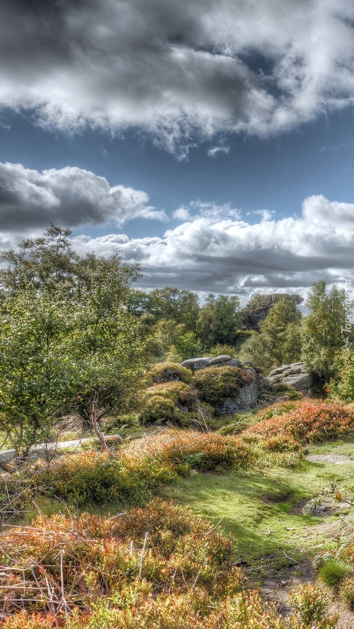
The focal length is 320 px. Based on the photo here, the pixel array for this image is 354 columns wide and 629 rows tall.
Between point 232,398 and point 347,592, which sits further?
point 232,398

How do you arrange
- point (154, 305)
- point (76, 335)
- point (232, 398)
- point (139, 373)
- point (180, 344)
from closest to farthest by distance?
point (76, 335), point (139, 373), point (232, 398), point (180, 344), point (154, 305)

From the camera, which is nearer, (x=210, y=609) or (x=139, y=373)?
(x=210, y=609)

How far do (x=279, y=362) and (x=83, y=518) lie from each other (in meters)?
40.5

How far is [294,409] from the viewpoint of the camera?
15695 millimetres

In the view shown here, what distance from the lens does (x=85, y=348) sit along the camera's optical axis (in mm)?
10891

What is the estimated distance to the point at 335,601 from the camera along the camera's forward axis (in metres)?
3.53

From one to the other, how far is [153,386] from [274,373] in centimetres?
1455

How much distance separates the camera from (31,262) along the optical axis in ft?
92.2

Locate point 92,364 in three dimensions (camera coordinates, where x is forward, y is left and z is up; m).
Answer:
(8.96, 2.35, -1.37)

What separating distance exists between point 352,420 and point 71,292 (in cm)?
1276

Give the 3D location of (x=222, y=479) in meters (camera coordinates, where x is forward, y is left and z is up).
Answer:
(8.51, -1.20, -4.35)

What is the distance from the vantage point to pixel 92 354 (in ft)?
35.2

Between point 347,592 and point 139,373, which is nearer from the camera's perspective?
point 347,592

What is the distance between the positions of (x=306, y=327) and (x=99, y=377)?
24367mm

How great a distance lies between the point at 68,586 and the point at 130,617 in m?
1.21

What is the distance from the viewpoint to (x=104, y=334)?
11836mm

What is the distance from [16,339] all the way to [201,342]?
54135 millimetres

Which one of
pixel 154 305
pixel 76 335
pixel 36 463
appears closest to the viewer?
pixel 36 463

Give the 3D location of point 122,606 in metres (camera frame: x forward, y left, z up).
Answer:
(3.11, 0.52, -2.80)

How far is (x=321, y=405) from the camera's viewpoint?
13664 millimetres

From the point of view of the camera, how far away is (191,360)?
28.0m
